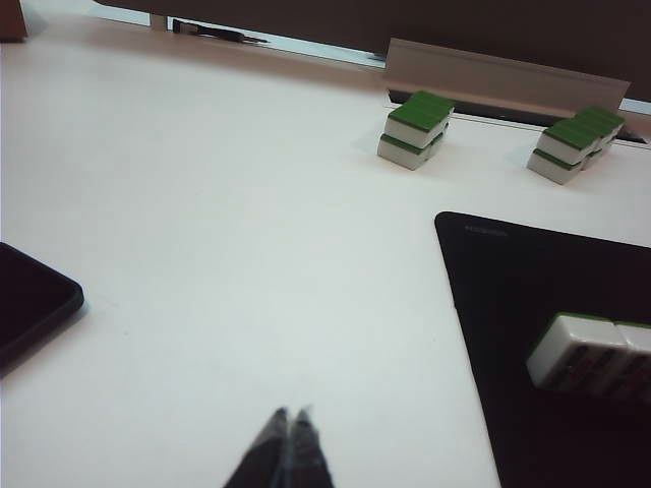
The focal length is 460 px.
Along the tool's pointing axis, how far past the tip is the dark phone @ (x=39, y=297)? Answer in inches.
5.0 in
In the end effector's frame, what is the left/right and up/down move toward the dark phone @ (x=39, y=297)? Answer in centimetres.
14.2 cm left and 5.8 cm down
